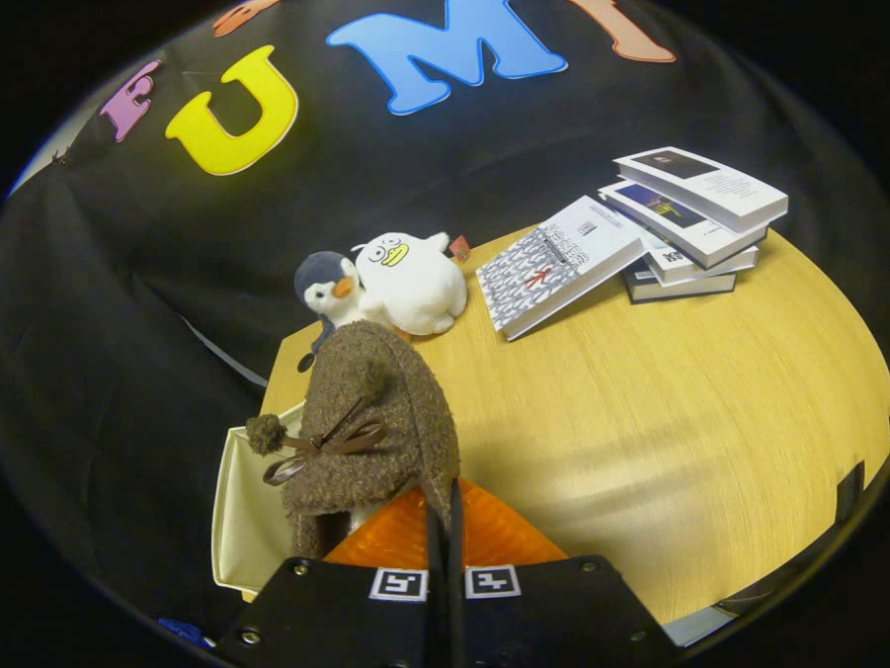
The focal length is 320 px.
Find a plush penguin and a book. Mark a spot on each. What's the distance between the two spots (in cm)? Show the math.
Plush penguin: at (411, 276), depth ≈ 46.3 cm
Book: at (582, 246), depth ≈ 39.3 cm
Gap across the image ≈ 24.1 cm
Depth gap = 46.3 − 39.3 = 7.0 cm
Distance = √(gap across the image² + depth gap²) = √(24.1² + 7.0²) = 25.1 cm
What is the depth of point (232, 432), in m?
0.35
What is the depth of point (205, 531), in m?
0.62
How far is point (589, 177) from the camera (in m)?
0.48
